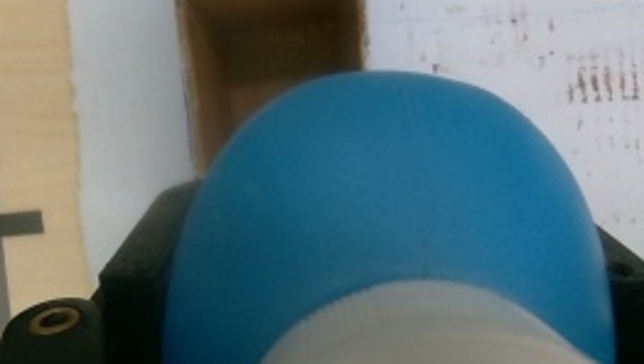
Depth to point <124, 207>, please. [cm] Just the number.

45.8

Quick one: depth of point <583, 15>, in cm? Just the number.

45.3

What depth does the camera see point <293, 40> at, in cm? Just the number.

43.9

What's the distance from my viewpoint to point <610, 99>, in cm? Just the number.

46.0

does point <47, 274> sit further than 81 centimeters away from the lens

no

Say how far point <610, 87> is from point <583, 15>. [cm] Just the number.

6.4

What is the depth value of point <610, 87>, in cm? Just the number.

45.9

